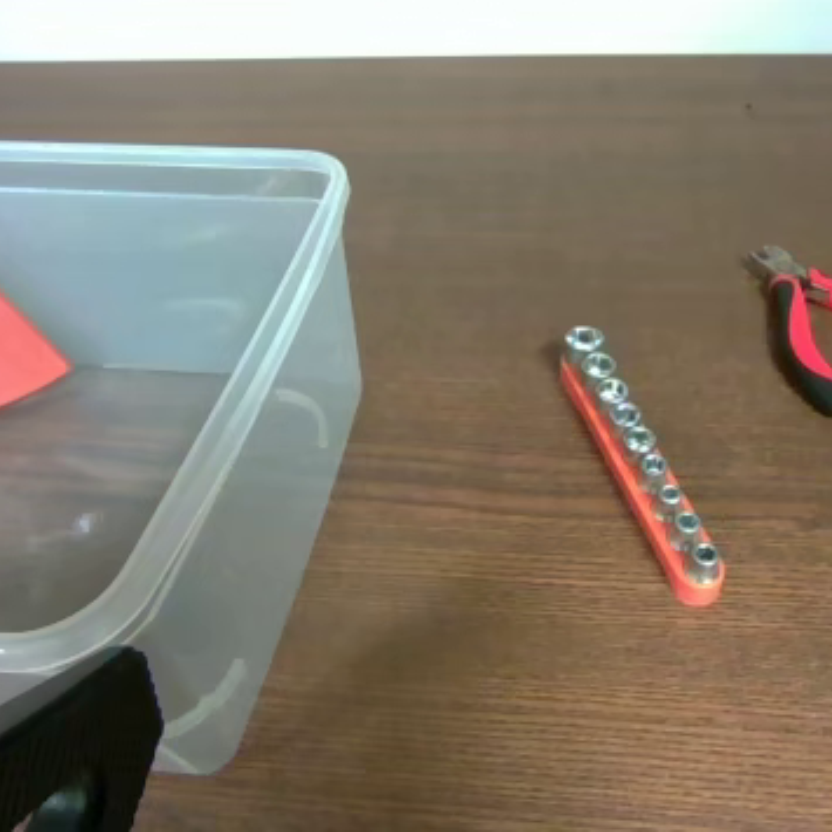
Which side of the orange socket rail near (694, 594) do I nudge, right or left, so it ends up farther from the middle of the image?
Left
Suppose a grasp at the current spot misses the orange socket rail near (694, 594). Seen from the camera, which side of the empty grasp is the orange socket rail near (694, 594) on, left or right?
Right
